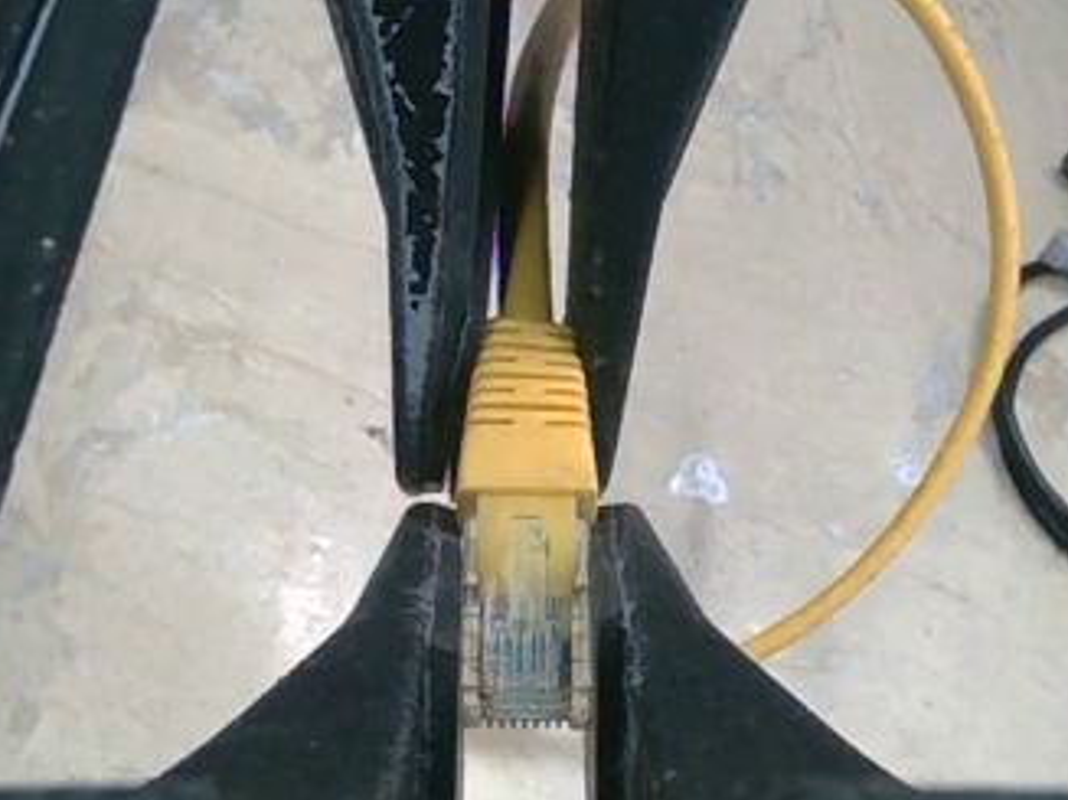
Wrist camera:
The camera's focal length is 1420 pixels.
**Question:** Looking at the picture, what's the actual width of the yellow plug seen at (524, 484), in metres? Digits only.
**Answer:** 0.011

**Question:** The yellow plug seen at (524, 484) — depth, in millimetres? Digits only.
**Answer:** 133

